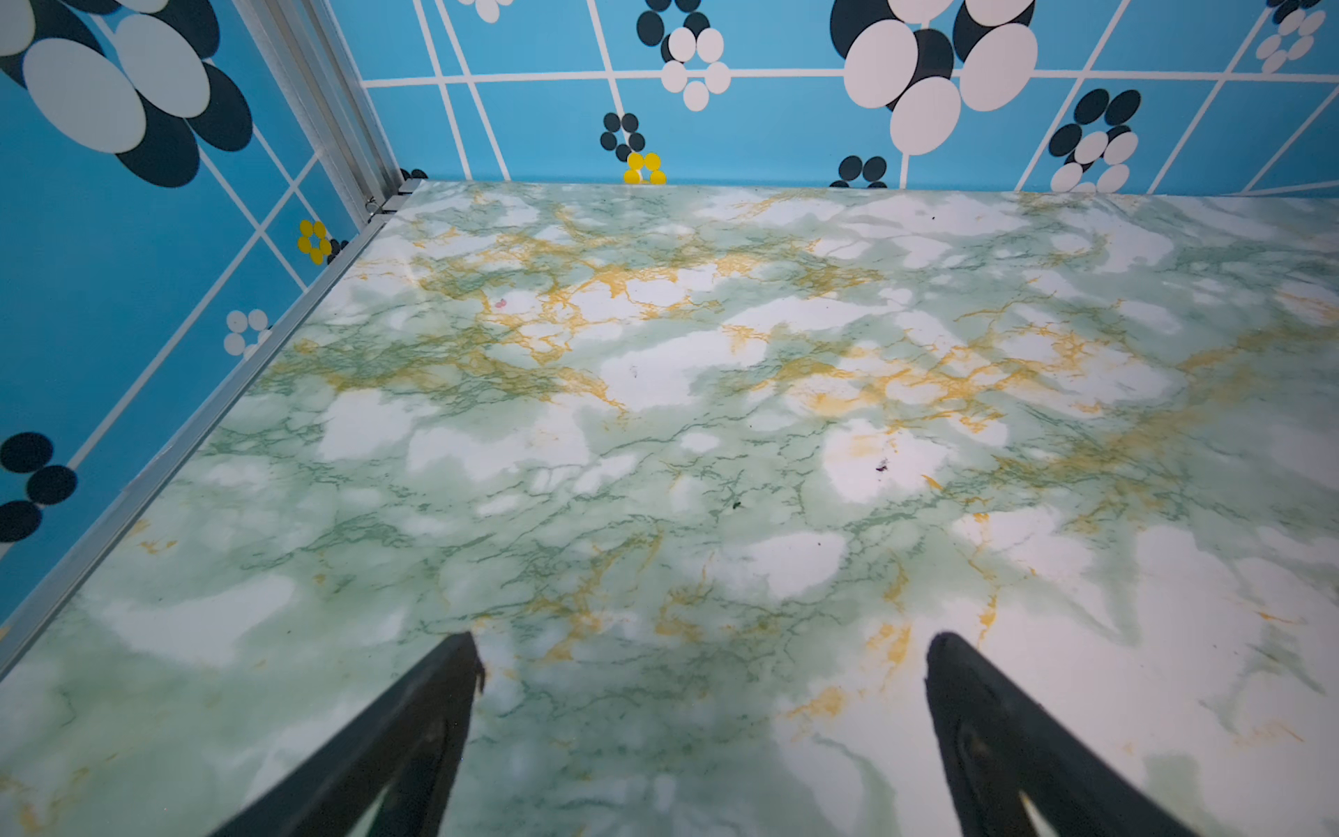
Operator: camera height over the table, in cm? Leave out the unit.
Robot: 18.1
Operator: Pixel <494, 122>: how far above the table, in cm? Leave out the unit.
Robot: 2.7
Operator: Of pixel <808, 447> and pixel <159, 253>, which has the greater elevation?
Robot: pixel <159, 253>
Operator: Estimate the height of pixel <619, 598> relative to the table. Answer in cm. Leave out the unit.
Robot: 0.0
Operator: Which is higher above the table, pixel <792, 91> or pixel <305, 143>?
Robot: pixel <792, 91>
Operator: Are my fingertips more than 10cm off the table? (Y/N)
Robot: N
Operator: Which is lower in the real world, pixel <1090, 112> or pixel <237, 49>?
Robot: pixel <1090, 112>
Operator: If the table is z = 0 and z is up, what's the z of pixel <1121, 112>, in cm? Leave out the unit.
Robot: 4.3
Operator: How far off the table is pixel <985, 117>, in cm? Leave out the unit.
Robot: 3.7
